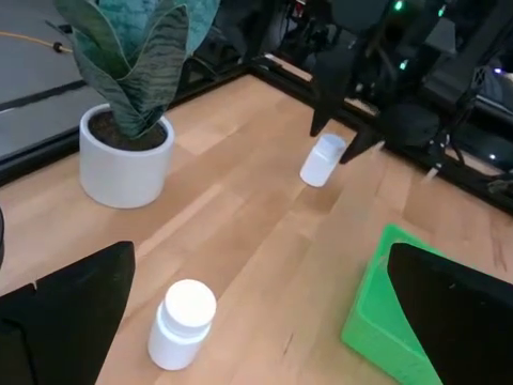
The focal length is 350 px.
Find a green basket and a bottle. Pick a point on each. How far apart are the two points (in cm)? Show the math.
Green basket: at (378, 335), depth ≈ 30.3 cm
Bottle: at (321, 162), depth ≈ 48.3 cm
Offset in the image plane ≈ 17.1 cm
Depth offset = 48.3 - 30.3 = 18.0 cm
Total distance = √(offset in the image plane² + depth offset²) = √(17.1² + 18.0²) = 24.8 cm
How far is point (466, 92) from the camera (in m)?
0.56
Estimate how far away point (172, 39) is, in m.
0.23
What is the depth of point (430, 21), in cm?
36.0
